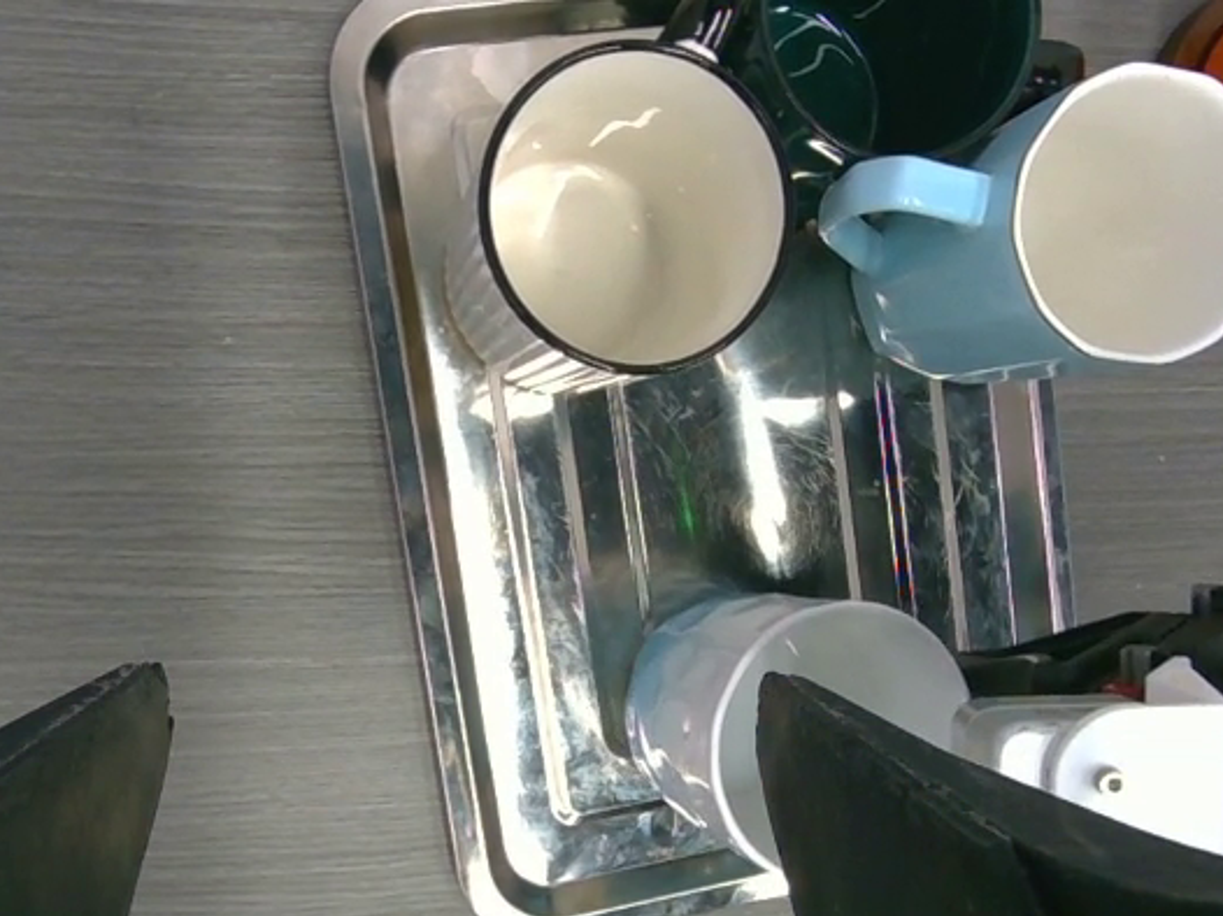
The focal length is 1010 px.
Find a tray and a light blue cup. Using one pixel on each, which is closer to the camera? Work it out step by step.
Tray: pixel (787, 470), depth ≈ 38.6 cm
Light blue cup: pixel (1068, 256), depth ≈ 31.1 cm
Depths: 31.1 < 38.6
Answer: light blue cup
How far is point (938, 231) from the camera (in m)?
0.300
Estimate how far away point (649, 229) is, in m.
0.360
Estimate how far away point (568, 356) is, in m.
0.274
